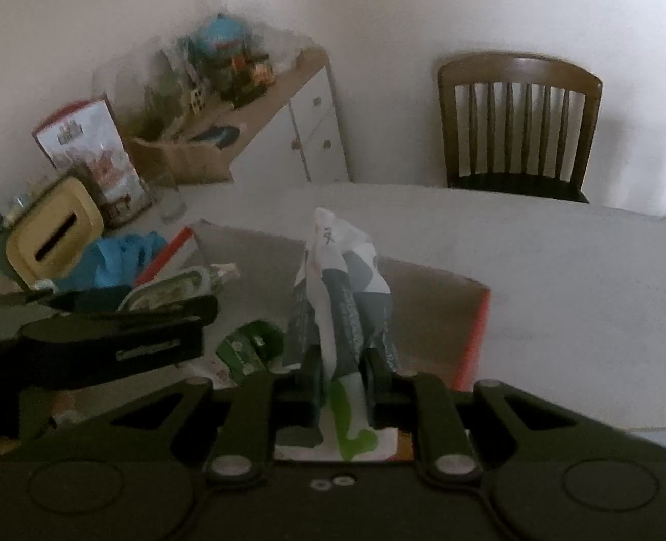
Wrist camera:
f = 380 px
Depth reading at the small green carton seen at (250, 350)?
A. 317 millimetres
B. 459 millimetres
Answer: A. 317 millimetres
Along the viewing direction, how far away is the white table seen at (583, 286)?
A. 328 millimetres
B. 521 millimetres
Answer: A. 328 millimetres
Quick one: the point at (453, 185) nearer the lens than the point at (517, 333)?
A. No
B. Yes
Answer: A. No
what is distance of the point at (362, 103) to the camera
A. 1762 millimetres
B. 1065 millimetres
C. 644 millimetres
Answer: B. 1065 millimetres
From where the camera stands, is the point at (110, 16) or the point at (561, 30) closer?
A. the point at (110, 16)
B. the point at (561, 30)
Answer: A. the point at (110, 16)
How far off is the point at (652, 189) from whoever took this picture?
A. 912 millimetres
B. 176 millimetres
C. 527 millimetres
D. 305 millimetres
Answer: A. 912 millimetres
